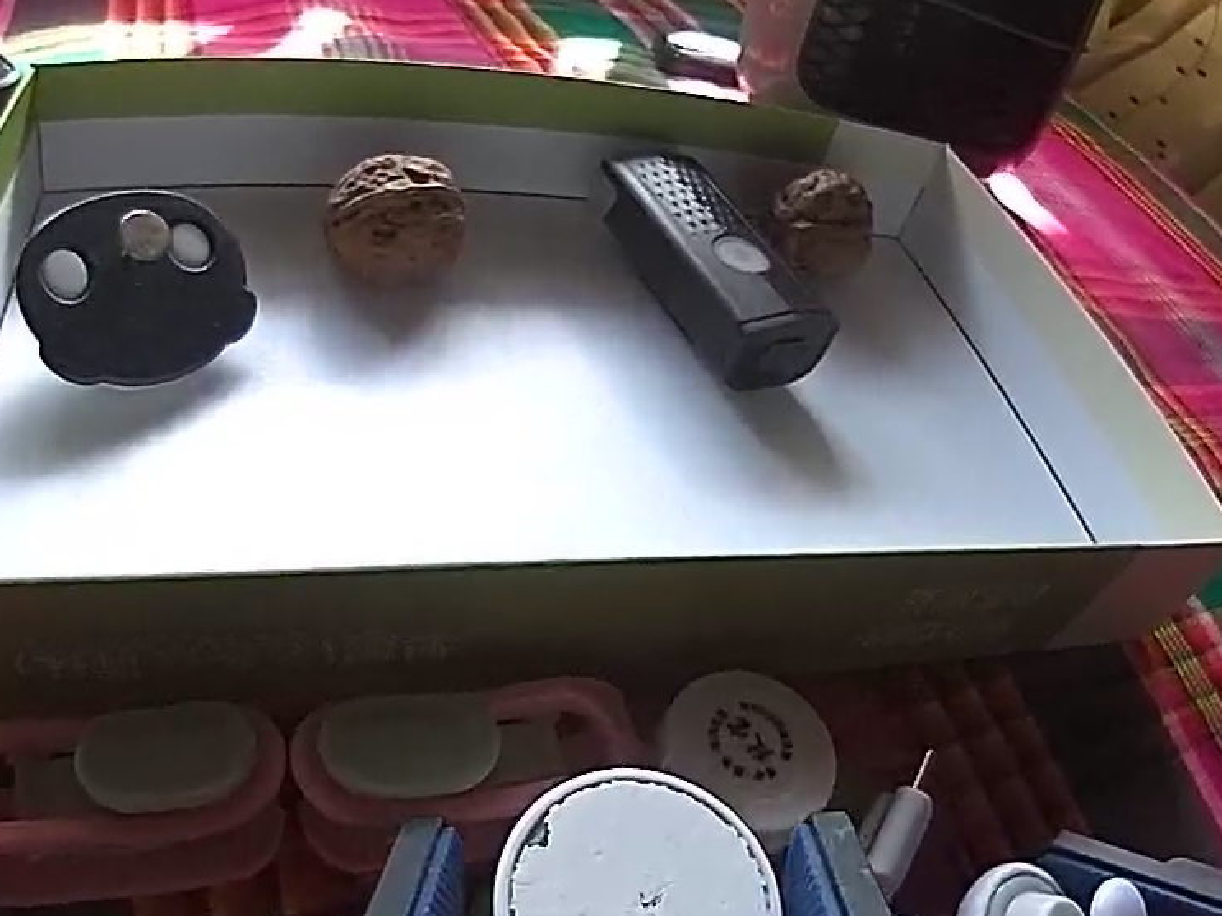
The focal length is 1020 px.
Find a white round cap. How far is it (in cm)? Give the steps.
Location: (735, 732)
Edge pixels: (679, 692), (827, 802)
Apparent size = sqrt((827 - 679)^2 + (802 - 692)^2) = 184 px
Real size: about 2.6 cm
Distance from the camera = focal length * real size / apparent size = 1020 * 2.6 / 184 = 14.4 cm
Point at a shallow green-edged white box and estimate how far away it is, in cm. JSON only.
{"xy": [489, 472], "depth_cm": 18.3}
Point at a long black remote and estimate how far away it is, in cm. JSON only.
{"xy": [754, 324], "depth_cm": 19.9}
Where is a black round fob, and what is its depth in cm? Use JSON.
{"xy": [132, 286], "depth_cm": 16.3}
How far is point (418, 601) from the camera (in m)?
0.125
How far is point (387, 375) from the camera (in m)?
0.191
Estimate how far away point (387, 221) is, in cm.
19.2
